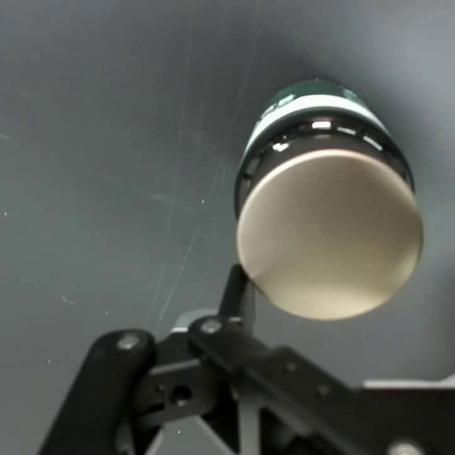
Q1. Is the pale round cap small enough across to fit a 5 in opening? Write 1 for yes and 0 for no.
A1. 1

